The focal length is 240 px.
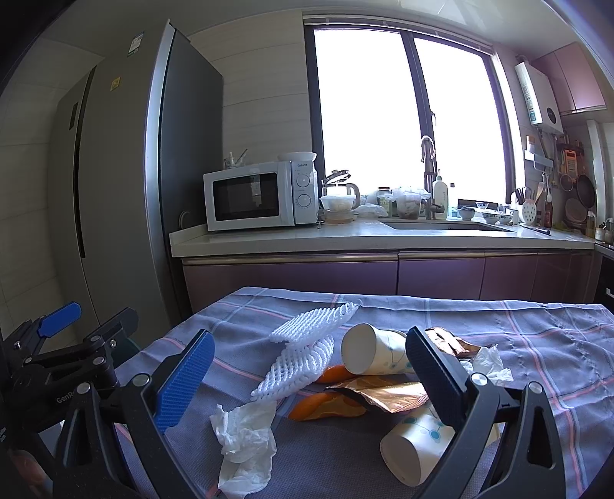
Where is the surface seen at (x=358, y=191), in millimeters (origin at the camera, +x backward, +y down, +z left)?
(-1071, -356, -237)

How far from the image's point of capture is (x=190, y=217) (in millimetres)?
864

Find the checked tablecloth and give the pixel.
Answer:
(537, 346)

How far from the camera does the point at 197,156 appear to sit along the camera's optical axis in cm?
88.3

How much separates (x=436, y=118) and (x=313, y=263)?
1.28 m

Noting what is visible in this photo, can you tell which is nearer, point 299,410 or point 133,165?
point 299,410

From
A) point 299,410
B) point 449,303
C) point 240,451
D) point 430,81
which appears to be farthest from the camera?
point 430,81

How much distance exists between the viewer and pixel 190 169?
839mm

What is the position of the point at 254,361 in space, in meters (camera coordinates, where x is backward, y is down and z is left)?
(-0.287, 0.126, 0.072)

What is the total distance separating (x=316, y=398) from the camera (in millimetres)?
196

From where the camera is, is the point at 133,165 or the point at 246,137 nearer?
the point at 133,165

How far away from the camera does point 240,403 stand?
21.2 cm

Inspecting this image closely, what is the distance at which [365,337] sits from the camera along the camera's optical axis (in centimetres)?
22.6

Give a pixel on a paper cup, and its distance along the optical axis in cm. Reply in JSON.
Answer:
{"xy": [368, 356], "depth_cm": 21.1}

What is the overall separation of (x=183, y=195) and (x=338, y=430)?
92.2 cm

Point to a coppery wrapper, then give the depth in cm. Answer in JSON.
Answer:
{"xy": [383, 396], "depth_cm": 15.6}

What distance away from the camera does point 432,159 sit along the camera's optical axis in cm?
85.5

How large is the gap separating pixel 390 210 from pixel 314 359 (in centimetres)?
109.5

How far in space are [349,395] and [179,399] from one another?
14.7 centimetres

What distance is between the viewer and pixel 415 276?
680mm
